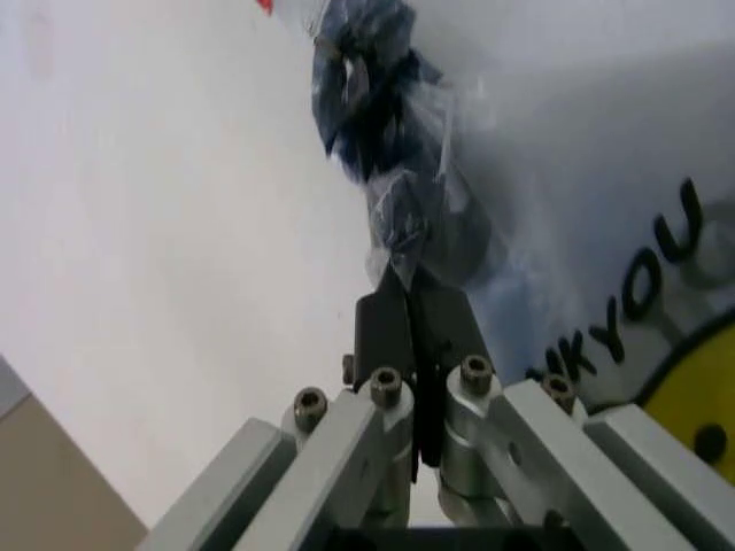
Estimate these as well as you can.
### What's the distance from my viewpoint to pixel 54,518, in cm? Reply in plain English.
The distance from the camera to pixel 54,518 is 150 cm.

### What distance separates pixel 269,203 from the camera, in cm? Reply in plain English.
In camera coordinates, pixel 269,203 has a depth of 27 cm.

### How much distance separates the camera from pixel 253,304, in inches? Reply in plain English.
Looking through the camera, pixel 253,304 is about 13 in away.

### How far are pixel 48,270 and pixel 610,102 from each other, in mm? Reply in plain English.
The real-world distance between pixel 48,270 and pixel 610,102 is approximately 588 mm.

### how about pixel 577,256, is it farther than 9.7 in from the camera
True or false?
False.

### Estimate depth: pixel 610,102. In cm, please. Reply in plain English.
From the lens, pixel 610,102 is about 16 cm away.

